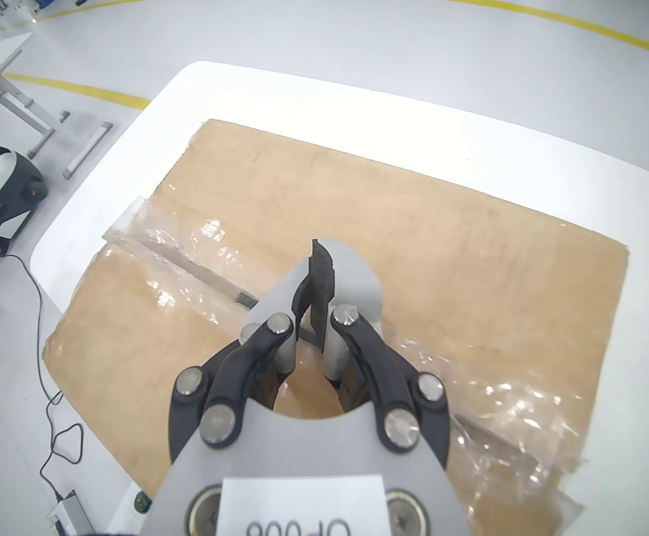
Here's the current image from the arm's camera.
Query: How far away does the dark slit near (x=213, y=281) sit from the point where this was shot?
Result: 0.162 metres.
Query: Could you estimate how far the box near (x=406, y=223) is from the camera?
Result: 0.142 metres.
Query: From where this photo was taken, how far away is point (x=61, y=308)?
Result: 0.398 metres.
